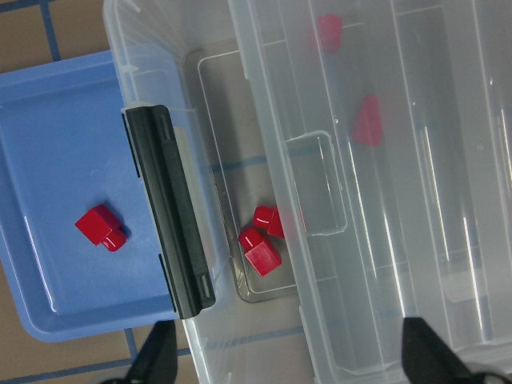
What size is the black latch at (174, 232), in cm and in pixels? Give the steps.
Actual size: about 16.9 cm
Endpoints: (143, 106), (195, 314)
Size in the image = sqrt((195 - 143)^2 + (314 - 106)^2) = 214 px
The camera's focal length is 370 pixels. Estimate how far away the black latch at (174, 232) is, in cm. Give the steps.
Distance = focal length * actual size / size in the image = 370 * 16.9 / 214 = 29.2 cm
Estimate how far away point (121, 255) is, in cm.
48.2
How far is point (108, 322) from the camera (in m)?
0.483
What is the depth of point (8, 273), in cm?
46.7
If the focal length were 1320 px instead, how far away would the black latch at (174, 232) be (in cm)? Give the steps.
Distance = focal length * actual size / size in the image = 1320 * 16.9 / 214 = 104.2 cm
